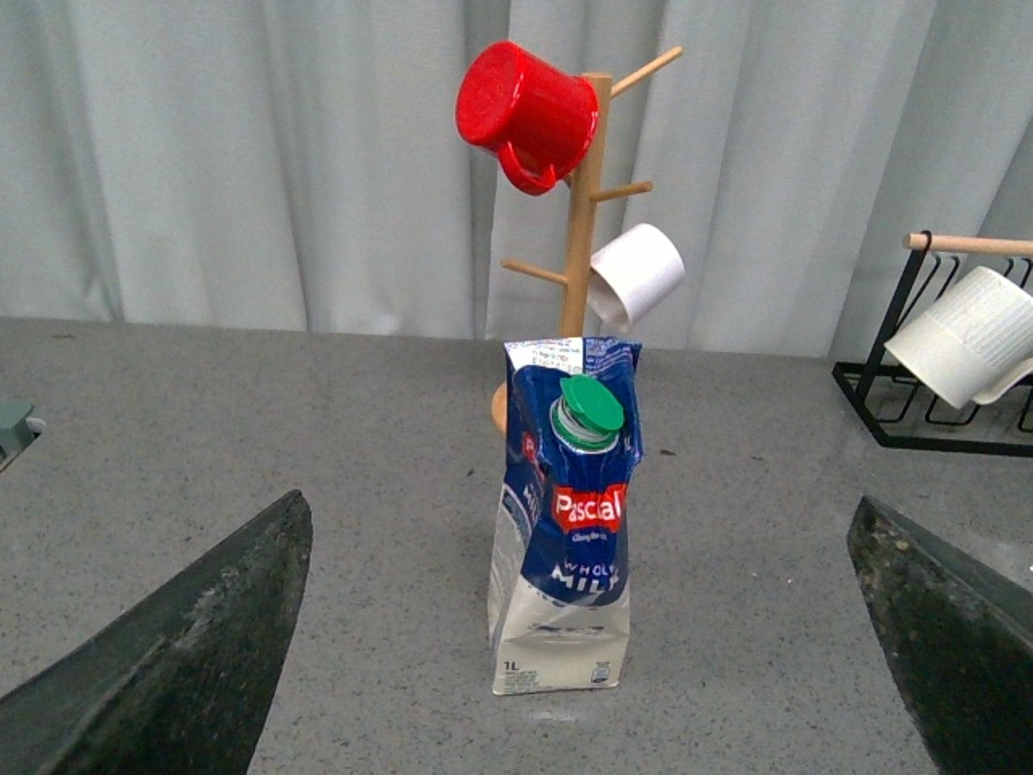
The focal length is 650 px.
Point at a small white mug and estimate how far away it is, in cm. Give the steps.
Pixel: (966, 346)
Opposite edges: (939, 299), (1011, 386)
Apparent size = √((1011 − 939)² + (386 − 299)²) = 113 px
Actual size ≈ 9.7 cm
Distance from the camera = focal length × actual size ÷ apparent size = 650 × 9.7 ÷ 113 = 55.8 cm
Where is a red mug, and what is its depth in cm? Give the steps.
Pixel: (533, 113)
Opposite edges: (460, 88), (586, 151)
Apparent size = √((586 − 460)² + (151 − 88)²) = 141 px
Actual size ≈ 9.3 cm
Distance from the camera = focal length × actual size ÷ apparent size = 650 × 9.3 ÷ 141 = 42.9 cm
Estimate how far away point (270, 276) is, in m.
0.681
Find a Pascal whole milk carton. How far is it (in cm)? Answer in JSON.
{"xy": [557, 590], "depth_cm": 29.5}
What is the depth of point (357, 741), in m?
0.342
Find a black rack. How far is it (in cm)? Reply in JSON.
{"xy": [901, 412], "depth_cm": 63.1}
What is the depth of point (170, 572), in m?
0.427
